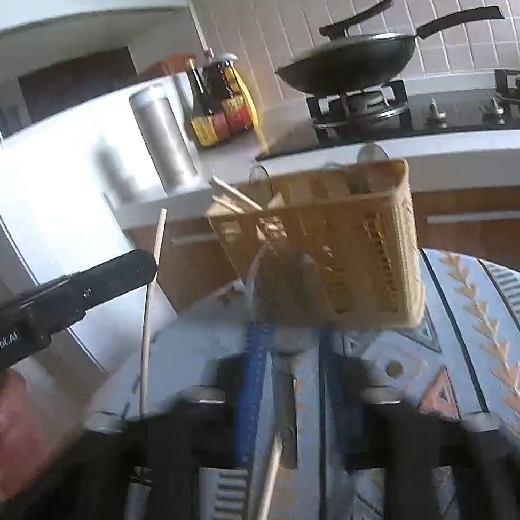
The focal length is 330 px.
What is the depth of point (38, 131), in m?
0.467
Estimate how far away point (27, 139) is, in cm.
44.6
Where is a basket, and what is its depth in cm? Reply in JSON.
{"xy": [351, 219], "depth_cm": 24.8}
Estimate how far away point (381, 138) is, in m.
0.464
